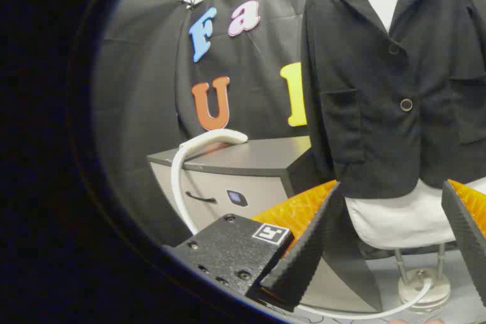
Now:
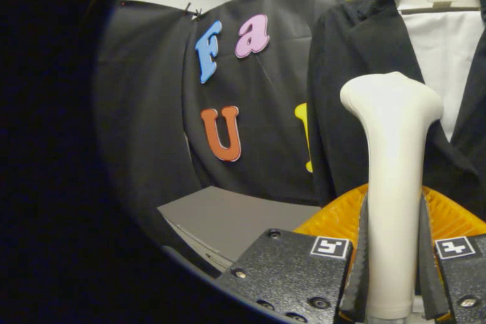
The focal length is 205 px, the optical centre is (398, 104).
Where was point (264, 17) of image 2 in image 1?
[255, 2]
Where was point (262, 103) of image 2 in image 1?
[251, 71]
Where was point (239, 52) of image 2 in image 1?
[232, 31]
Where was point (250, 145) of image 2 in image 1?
[238, 110]
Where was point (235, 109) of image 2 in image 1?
[226, 79]
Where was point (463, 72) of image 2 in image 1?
[394, 5]
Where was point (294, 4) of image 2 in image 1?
out of view
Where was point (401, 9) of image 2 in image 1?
out of view
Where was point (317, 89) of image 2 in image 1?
[312, 21]
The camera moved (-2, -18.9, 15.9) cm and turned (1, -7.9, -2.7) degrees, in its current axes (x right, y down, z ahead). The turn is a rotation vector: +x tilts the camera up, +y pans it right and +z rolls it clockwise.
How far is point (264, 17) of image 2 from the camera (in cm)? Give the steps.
Same point in image 1: (255, 2)
Lens distortion: too large to triangulate
Depth by eye ≈ 68.1 cm
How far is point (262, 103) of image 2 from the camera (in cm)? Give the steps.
Same point in image 1: (251, 71)
Lens distortion: too large to triangulate
Depth by eye ≈ 68.8 cm
